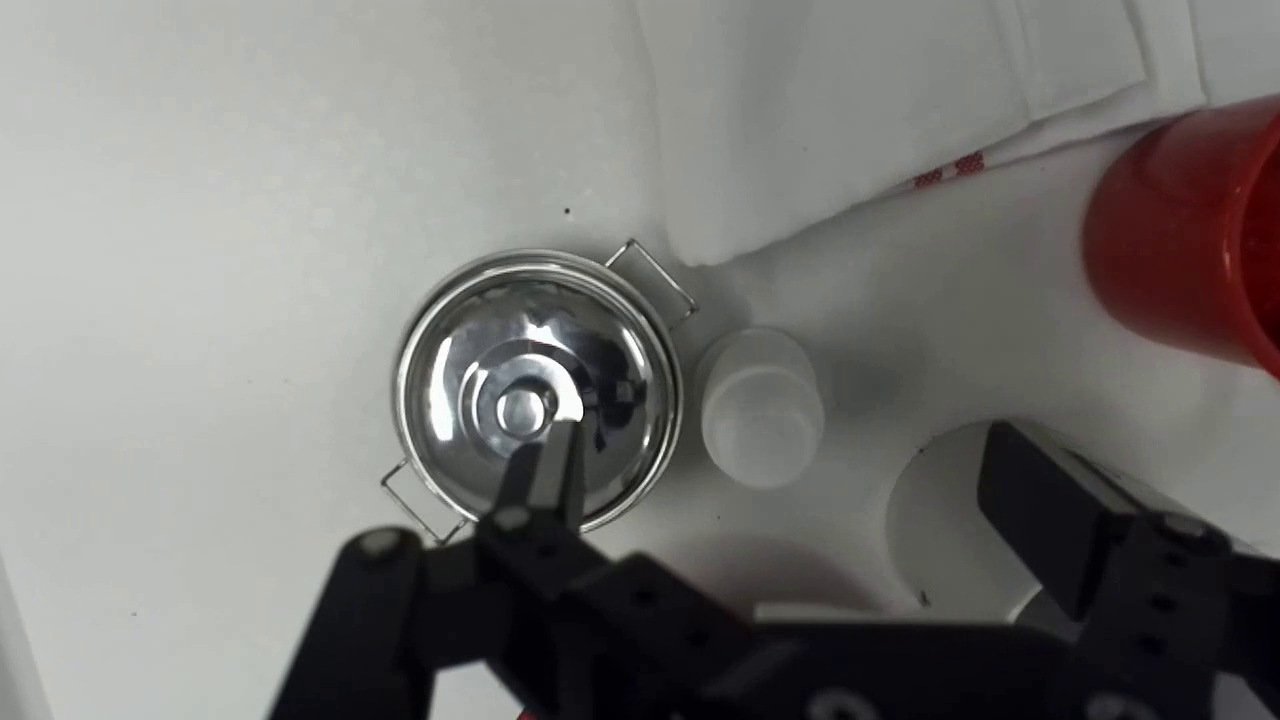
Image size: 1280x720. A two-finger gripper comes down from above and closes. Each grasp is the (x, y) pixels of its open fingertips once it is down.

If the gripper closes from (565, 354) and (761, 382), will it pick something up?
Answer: No

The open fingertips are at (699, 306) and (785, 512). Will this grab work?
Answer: Yes

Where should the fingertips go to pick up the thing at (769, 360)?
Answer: [[668, 426], [844, 372]]

